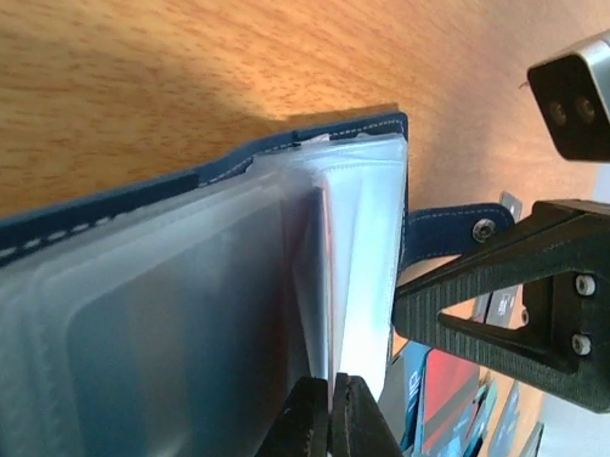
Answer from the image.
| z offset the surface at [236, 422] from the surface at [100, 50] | 3.3 cm |
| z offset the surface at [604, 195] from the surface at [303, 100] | 55.5 cm |
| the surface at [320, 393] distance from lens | 8.4 cm |
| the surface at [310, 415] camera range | 7.6 cm |
